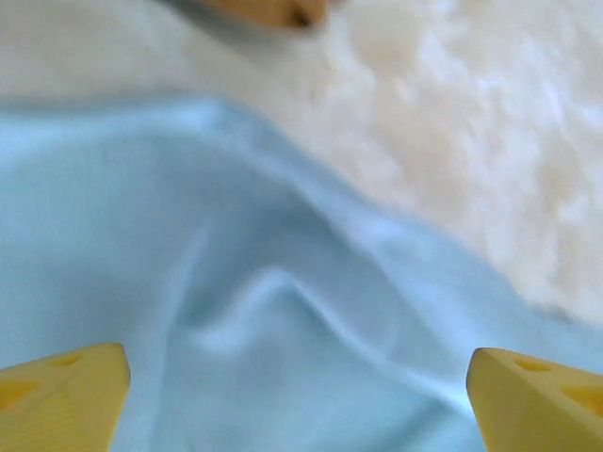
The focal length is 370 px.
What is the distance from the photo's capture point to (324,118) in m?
0.170

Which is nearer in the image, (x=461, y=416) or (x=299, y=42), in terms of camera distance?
(x=299, y=42)

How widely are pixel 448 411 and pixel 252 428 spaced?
0.114 meters

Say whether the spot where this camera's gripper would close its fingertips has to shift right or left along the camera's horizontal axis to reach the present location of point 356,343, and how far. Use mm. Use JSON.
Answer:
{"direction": "right", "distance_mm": 30}

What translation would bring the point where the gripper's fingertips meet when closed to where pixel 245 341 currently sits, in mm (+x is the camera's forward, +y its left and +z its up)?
(77, 24, -18)

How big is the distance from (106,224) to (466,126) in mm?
179

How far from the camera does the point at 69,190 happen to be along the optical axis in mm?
143

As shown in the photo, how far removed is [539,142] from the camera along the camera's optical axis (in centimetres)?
20.8

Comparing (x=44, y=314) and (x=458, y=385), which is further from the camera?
(x=458, y=385)

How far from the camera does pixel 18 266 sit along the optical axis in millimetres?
141

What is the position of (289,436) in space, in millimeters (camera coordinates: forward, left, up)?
(183, 3, -103)

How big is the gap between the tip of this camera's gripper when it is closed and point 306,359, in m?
0.092

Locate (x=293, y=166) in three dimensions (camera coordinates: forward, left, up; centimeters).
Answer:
(16.8, 0.1, 2.8)

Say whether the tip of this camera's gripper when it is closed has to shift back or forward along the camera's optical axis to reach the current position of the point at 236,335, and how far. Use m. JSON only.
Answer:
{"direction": "forward", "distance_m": 0.076}

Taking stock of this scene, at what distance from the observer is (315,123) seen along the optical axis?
0.169m

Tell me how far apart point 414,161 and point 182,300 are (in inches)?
5.08

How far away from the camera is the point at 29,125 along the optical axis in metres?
0.137

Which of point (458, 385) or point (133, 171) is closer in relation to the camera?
point (133, 171)

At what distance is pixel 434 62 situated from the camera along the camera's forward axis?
183 millimetres

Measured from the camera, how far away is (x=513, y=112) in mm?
200

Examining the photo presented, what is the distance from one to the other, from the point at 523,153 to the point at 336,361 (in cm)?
15.3

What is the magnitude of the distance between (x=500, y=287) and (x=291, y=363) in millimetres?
128

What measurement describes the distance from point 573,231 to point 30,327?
28.7cm

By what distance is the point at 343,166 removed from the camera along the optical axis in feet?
0.574

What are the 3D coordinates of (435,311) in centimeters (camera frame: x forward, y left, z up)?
(20.0, -7.6, -4.4)
